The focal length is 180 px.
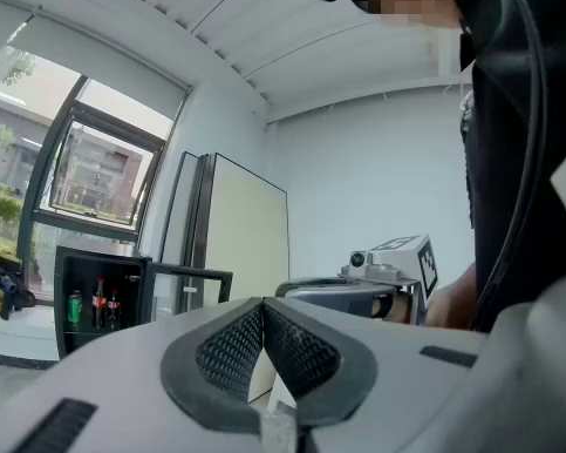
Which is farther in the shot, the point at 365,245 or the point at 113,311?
the point at 365,245

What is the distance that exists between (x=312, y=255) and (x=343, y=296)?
143.5cm

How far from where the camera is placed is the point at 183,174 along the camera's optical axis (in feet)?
3.811

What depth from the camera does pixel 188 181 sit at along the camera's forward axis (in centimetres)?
119.6

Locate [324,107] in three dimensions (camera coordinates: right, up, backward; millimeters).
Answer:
(489, 1316, -1729)

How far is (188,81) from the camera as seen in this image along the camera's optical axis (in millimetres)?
1243

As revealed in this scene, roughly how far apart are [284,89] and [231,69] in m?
0.622

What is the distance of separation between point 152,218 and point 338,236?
4.807 feet

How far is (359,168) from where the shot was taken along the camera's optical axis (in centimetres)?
145.8

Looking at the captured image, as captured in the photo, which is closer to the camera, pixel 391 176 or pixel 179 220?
pixel 179 220

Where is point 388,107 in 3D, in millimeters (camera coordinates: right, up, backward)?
(1035, 1101, -1370)

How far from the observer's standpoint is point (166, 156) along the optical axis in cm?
120.1

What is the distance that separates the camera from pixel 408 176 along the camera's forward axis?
124.3 cm

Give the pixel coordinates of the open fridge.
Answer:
[61,295]

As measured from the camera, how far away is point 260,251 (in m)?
1.340

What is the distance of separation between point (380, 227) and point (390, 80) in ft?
4.607

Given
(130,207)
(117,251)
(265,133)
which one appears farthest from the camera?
(265,133)

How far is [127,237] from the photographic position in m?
1.102
